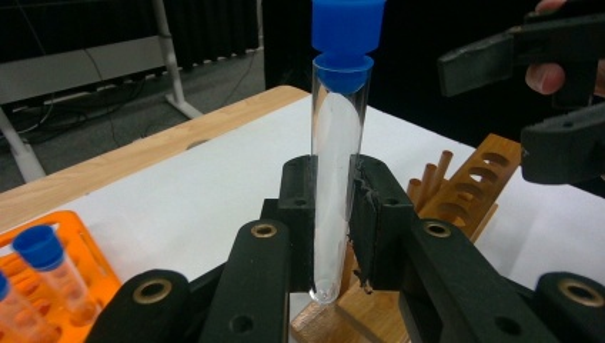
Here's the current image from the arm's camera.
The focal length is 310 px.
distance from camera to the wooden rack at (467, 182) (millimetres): 236
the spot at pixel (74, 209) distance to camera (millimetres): 314
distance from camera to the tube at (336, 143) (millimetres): 70
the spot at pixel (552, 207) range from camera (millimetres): 342
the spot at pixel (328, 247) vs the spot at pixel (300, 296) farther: spot at pixel (300, 296)
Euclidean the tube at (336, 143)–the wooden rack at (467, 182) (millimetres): 205
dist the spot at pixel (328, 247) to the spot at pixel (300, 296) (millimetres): 178
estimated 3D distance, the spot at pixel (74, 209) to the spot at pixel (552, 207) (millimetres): 512
